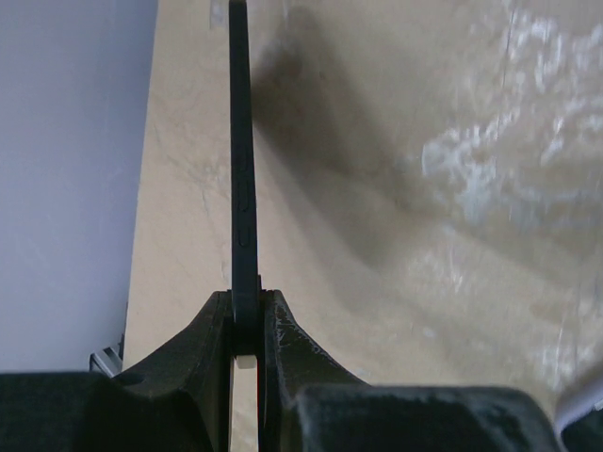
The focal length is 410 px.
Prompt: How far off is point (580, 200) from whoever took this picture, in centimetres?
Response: about 15 cm

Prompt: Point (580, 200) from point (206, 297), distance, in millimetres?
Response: about 231 mm

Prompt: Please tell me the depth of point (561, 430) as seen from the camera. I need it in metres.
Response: about 0.16 m

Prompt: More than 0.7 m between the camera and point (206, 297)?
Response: no

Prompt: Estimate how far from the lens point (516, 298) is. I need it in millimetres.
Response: about 165 mm

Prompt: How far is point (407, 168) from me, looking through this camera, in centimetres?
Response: about 18 cm

